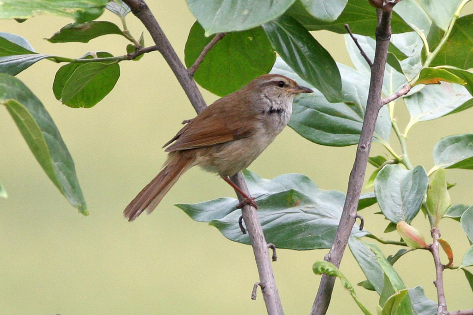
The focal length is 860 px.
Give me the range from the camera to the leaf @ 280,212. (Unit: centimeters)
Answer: 46.8 centimeters
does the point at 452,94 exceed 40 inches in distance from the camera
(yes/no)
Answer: no
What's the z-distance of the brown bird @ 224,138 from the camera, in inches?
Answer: 24.9 inches
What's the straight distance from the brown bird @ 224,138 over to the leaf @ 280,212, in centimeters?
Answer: 17.3 centimeters
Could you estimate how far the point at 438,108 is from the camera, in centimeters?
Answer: 49.7 centimeters
